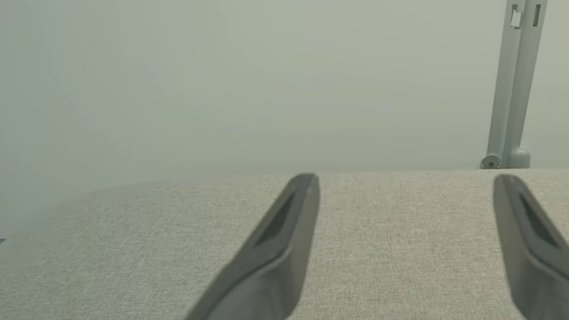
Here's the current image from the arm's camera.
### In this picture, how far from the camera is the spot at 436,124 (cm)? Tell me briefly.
The spot at 436,124 has a depth from the camera of 73.8 centimetres.

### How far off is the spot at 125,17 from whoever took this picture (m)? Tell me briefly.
Along the camera's viewing axis, the spot at 125,17 is 0.734 metres out.

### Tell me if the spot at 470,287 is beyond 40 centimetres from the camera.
No

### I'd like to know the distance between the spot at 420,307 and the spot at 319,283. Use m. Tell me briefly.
Measured point to point, the spot at 420,307 and the spot at 319,283 are 0.077 metres apart.

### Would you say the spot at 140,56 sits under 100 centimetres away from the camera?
Yes

